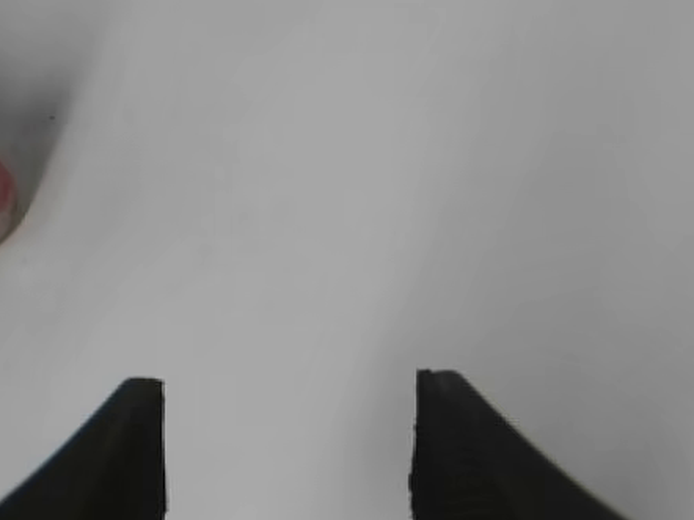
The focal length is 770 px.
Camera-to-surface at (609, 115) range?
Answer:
41.9 centimetres
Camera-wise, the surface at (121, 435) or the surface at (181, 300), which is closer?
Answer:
The surface at (121, 435)
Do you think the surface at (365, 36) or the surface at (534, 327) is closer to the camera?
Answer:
The surface at (534, 327)
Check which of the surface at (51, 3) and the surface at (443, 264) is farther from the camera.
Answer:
The surface at (51, 3)
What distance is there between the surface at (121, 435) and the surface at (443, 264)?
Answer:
31.0 centimetres
